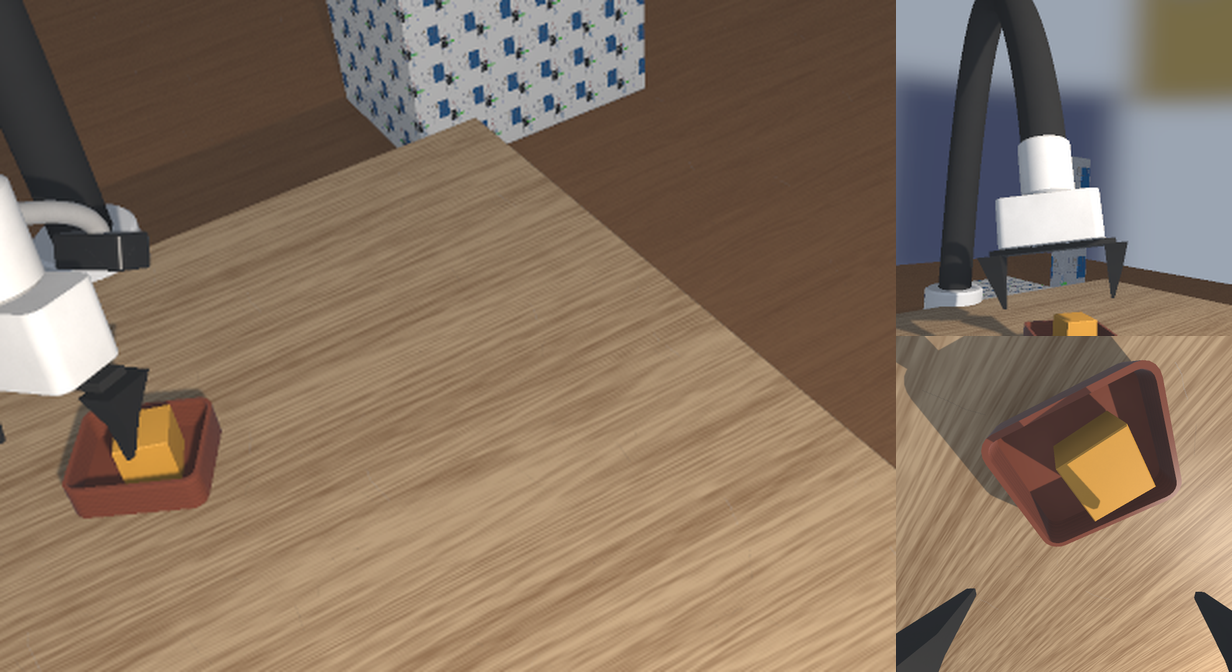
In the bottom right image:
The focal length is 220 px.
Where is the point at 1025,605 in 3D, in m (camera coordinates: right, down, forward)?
(-0.036, 0.097, 0.210)

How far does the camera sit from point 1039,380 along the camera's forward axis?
11.3cm

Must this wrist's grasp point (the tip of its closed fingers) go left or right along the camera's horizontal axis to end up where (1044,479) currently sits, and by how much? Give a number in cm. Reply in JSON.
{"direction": "left", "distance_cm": 2.2}

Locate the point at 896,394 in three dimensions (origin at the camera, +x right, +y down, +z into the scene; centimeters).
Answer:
(-8.1, -5.3, 11.3)

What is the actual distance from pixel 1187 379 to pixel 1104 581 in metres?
0.171

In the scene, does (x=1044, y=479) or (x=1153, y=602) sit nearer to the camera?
(x=1044, y=479)

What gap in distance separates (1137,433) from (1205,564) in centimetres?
16.1

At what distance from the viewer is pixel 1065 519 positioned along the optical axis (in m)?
0.156

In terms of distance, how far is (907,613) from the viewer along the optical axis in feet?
0.656

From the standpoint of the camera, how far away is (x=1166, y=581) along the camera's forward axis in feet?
0.691

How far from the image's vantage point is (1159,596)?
0.223 meters

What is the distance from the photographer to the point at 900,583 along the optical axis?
0.591ft

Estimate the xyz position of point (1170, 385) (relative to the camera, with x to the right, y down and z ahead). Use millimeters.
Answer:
(60, -67, 117)

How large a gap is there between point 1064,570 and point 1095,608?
7.0cm

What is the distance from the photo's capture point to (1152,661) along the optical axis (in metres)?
0.307

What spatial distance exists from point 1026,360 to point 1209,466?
0.135m

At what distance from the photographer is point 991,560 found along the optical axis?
0.576ft

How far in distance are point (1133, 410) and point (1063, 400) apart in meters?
0.047

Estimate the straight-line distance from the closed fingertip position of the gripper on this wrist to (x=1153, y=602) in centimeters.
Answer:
16.4

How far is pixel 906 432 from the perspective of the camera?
12.3 cm

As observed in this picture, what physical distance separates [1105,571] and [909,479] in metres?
0.161
